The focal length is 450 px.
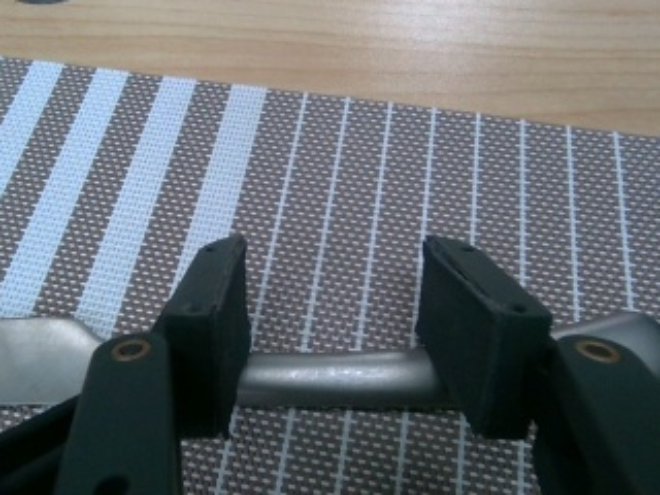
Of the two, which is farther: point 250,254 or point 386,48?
point 386,48

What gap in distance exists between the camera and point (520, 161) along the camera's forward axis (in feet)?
0.424

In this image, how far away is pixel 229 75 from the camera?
139 millimetres

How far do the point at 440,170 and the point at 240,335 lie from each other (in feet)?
0.246

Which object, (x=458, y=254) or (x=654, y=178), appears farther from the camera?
(x=654, y=178)

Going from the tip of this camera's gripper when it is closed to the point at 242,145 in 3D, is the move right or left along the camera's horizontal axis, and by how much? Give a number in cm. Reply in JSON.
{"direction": "left", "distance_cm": 2.6}

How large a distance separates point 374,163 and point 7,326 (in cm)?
9.7

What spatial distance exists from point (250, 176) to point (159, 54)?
0.056 meters

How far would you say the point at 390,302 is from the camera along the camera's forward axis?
0.113 m

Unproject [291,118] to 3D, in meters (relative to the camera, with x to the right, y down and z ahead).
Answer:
(-0.012, -0.038, 0.133)

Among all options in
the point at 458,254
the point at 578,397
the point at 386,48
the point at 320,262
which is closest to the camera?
the point at 578,397

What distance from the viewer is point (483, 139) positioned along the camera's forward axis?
13.1 centimetres

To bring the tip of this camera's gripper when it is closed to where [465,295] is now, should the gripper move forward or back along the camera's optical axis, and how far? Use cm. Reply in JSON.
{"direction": "back", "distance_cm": 3.6}

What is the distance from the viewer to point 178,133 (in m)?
0.130

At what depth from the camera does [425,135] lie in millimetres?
132

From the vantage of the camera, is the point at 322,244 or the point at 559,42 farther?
the point at 559,42

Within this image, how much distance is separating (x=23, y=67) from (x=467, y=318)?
0.155m

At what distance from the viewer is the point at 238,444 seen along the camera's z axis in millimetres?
100

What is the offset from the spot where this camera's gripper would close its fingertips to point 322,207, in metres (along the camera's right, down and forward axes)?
(-0.002, -0.017, 0.010)

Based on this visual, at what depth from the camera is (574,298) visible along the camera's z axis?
0.115 m

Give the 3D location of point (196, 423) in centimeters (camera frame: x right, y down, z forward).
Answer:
(-2.2, 2.9, 7.2)

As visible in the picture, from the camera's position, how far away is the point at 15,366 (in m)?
0.085

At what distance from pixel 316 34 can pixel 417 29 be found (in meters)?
0.033

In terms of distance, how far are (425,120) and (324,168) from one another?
0.034m

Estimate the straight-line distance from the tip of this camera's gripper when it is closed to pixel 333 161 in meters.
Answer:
0.034

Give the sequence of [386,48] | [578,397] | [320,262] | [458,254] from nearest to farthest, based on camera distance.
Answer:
[578,397], [458,254], [320,262], [386,48]

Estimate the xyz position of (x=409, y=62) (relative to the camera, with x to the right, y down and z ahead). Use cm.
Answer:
(2.4, -5.8, 14.1)
